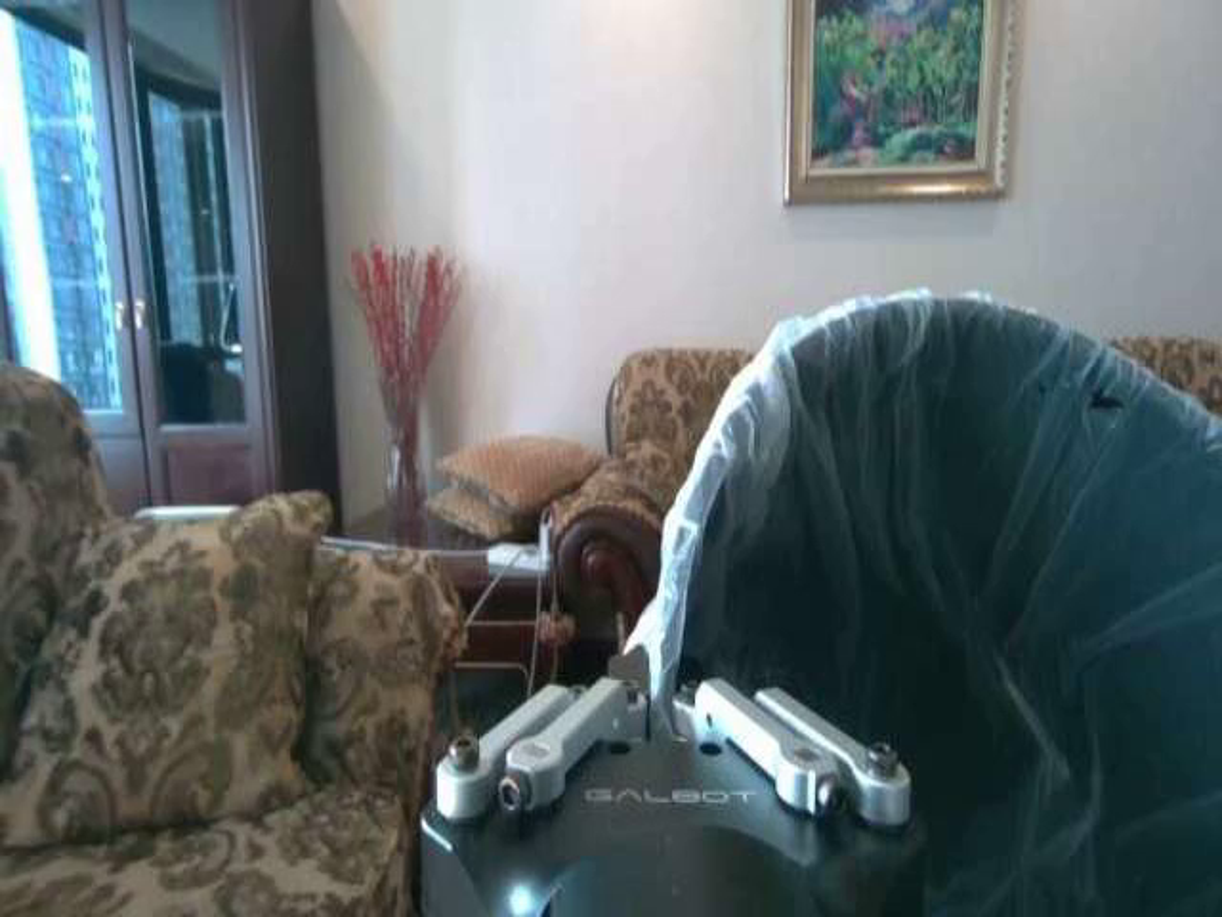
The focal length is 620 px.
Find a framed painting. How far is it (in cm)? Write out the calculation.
Pixel: (898, 81)
Endpoints: (789, 102), (1007, 102)
Span in the image = 1007 - 789 = 218 px
Real span: about 79.4 cm
Distance = focal length * real span / span in the image = 620 * 79.4 / 218 = 225.8 cm
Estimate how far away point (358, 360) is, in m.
2.54
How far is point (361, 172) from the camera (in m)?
2.46
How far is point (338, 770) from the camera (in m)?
1.01
